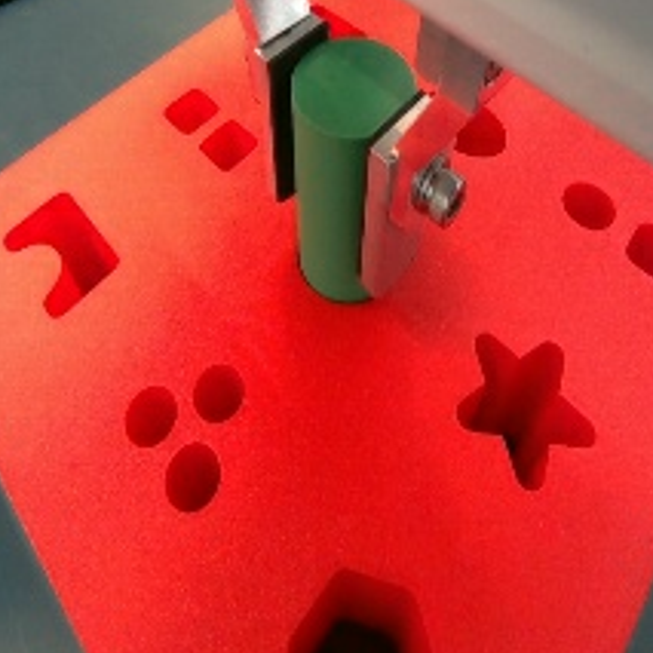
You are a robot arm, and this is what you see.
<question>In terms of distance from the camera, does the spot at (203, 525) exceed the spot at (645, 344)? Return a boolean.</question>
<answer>False</answer>
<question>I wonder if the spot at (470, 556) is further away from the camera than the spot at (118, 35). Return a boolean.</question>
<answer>False</answer>
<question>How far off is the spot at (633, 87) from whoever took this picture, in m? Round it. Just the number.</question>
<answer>0.06</answer>
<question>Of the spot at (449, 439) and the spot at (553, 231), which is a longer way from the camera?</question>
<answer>spot at (553, 231)</answer>
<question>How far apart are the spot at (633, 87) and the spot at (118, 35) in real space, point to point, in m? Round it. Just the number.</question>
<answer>0.33</answer>
